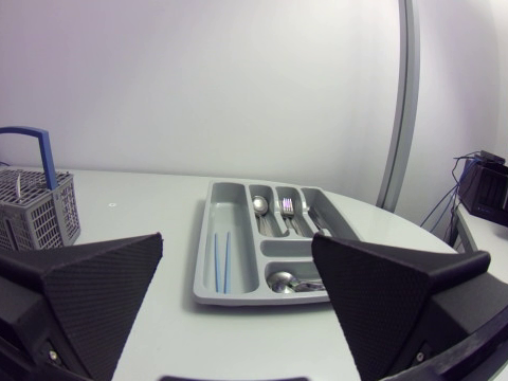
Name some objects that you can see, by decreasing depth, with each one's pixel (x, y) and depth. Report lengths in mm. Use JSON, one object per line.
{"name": "metal fork", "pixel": [287, 209], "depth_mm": 568}
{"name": "metal spoon", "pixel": [260, 206], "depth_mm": 558}
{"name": "gray cutlery tray", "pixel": [250, 256], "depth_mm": 370}
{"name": "metal spoon", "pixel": [279, 282], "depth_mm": 314}

